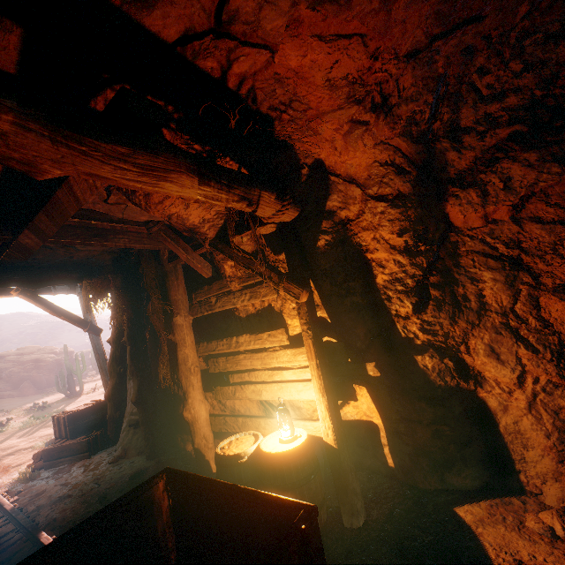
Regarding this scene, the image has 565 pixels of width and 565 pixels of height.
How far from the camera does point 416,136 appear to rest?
2801mm

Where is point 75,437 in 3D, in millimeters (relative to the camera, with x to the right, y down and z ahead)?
(-5021, 3758, 6852)

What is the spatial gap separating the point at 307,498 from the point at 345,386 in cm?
126

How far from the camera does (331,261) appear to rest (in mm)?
3584

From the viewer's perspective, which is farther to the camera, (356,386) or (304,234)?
(356,386)

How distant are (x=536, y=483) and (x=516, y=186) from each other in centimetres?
314

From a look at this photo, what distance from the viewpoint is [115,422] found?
7.21 metres

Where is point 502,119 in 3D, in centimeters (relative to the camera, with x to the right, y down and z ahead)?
(209, -154, 268)

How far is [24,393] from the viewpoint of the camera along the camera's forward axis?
26297mm

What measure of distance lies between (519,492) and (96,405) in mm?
8713

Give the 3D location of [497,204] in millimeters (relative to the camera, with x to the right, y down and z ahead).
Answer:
(2152, -782, 2828)

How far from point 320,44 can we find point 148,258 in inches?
176

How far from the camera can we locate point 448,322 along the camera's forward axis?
3145mm

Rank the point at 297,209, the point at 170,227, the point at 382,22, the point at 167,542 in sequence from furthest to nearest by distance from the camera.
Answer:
the point at 170,227 > the point at 297,209 > the point at 167,542 > the point at 382,22

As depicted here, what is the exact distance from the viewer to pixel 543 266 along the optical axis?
2.68 metres

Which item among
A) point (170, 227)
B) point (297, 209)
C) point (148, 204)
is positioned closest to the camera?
point (297, 209)

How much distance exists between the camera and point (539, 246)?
8.76 ft

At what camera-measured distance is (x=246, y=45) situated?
6.56 feet

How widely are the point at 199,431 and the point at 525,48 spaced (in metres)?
6.22

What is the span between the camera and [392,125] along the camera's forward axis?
268 cm

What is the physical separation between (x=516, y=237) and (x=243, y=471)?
3846mm

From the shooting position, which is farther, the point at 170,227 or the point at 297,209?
the point at 170,227

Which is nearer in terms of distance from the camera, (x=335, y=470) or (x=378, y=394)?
(x=335, y=470)
